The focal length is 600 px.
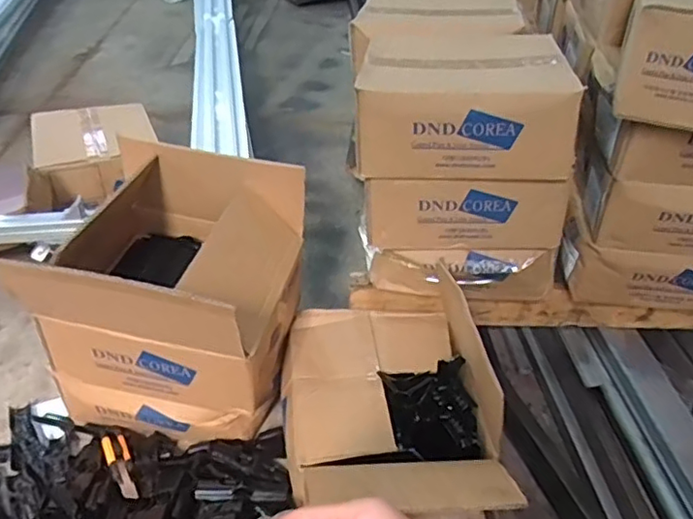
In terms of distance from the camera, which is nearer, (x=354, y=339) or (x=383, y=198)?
(x=383, y=198)

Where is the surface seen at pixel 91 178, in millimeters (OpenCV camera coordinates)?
(-589, -188, 1425)

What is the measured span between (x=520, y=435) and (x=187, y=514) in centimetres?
52.9

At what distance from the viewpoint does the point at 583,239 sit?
0.98m

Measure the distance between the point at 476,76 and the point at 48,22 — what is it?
228.2cm

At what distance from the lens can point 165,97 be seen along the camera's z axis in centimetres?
194.0

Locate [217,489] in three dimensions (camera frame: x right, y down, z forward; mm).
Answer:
(-185, 332, 875)

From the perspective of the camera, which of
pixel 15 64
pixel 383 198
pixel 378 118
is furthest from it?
pixel 15 64

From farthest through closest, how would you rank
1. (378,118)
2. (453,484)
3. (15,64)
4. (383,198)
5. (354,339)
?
(15,64) → (354,339) → (383,198) → (378,118) → (453,484)

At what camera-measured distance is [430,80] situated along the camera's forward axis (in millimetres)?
872

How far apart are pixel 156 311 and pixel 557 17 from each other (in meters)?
1.04

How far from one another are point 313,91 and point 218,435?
1.45 meters

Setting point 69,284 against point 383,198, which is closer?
point 69,284

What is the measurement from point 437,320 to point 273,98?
4.420 ft

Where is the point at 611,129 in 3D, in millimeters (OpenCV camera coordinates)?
(406, -200, 890)

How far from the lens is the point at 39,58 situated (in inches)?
87.37

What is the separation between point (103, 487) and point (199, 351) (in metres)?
0.26

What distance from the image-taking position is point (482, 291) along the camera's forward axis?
101.8cm

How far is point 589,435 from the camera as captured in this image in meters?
0.98

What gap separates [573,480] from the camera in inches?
35.74

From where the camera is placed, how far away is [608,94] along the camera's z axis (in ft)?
2.91

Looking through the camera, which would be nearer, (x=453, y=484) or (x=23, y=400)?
(x=453, y=484)

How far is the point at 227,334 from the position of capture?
745mm
